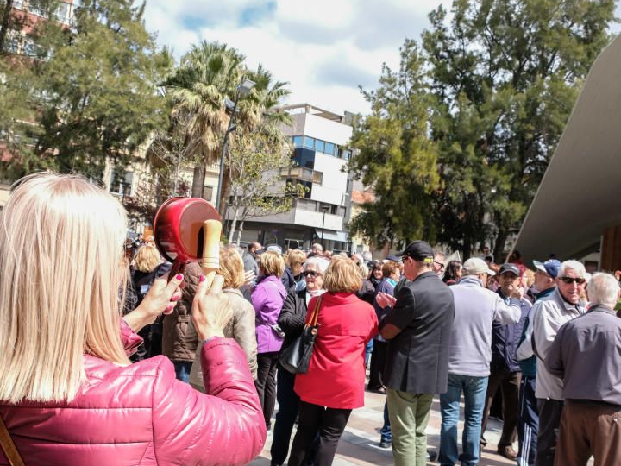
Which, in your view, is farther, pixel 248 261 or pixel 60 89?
pixel 60 89

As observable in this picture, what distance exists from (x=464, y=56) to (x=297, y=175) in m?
19.0

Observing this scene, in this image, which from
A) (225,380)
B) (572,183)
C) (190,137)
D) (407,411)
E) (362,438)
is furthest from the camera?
(190,137)

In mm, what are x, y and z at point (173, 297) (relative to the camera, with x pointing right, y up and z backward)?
(-434, -204, -1901)

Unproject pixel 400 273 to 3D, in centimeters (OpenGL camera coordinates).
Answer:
(145, -64, -961)

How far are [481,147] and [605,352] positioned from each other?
88.8 feet

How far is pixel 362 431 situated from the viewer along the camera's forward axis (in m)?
6.96

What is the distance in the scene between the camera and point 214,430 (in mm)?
1383

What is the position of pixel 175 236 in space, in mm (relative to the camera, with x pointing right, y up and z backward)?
(-355, -8, -1573)

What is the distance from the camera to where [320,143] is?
49.2 meters

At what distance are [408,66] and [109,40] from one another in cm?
1542

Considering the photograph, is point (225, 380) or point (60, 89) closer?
point (225, 380)

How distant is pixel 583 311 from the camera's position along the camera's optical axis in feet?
17.0

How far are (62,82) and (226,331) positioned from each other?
28.1m

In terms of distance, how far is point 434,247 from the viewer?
31.7 metres

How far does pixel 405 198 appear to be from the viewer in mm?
28982

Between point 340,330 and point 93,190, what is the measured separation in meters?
3.59

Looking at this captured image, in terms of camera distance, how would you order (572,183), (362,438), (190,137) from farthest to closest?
1. (190,137)
2. (572,183)
3. (362,438)

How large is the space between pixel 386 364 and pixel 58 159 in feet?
96.3

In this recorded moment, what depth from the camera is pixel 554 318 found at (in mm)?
5000

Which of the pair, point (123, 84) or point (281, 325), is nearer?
point (281, 325)

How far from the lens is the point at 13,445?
1288 millimetres

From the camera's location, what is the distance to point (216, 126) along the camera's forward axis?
25.8 metres
